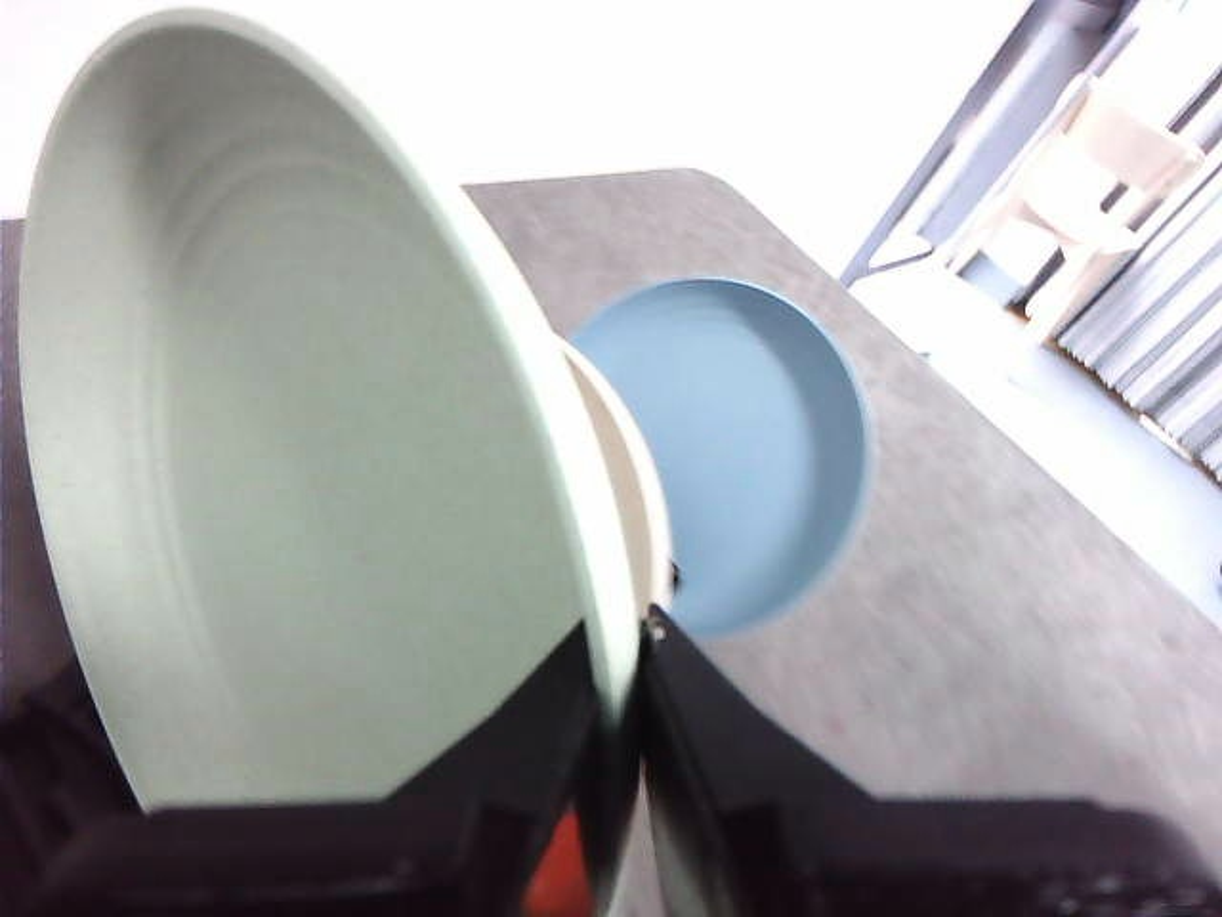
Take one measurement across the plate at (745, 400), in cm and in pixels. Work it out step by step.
True span ≈ 17.9 cm
Opposite edges: (685, 280), (800, 594)
Span in pixels = sqrt((800 - 685)^2 + (594 - 280)^2) = 334 px
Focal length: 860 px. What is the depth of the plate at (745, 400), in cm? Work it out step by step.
Depth = focal length * true span / span in pixels = 860 * 17.9 / 334 = 46.1 cm
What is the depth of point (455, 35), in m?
0.648
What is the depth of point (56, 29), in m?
0.470
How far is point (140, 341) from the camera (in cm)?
21.3
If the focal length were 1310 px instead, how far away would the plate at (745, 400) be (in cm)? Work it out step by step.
Depth = focal length * true span / span in pixels = 1310 * 17.9 / 334 = 70.2 cm
